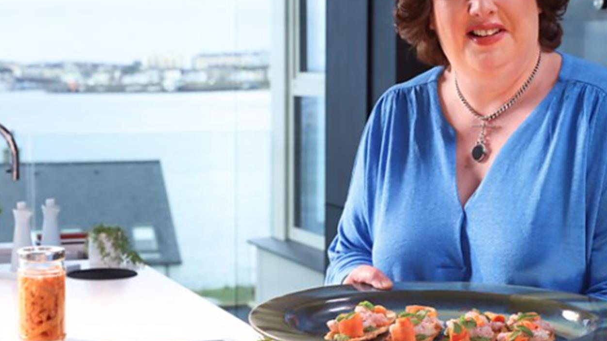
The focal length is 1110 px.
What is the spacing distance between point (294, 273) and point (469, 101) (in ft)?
11.8

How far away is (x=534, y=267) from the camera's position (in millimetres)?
1910

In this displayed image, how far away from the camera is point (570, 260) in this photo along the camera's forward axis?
187 centimetres

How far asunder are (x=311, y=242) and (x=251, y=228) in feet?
1.12

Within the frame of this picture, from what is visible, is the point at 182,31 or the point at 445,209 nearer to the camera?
the point at 445,209

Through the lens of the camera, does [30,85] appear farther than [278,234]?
No

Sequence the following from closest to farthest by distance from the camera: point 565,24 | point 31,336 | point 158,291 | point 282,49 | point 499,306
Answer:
point 499,306
point 31,336
point 158,291
point 565,24
point 282,49

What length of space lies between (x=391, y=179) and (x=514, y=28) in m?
0.36

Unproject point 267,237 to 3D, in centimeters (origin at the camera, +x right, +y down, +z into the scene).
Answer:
(-19, 36, 599)

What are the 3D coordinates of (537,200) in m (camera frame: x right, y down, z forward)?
(0.40, 0.05, 1.90)

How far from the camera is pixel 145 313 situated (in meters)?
2.63

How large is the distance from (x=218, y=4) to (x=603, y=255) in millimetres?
3779

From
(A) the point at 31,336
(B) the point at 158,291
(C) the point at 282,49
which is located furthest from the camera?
(C) the point at 282,49

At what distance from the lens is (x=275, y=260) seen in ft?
19.1

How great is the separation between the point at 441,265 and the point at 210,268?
3771 mm

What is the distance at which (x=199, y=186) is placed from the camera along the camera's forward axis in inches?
221

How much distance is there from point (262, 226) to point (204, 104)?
2.64 feet

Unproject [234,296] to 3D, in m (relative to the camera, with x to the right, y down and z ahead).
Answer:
(-0.36, 0.66, 5.84)

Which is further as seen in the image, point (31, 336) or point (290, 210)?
point (290, 210)

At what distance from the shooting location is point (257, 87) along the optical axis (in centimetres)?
573

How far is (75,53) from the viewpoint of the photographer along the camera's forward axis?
5126mm

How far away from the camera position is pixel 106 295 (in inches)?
112

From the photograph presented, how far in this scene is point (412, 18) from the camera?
2.18 metres
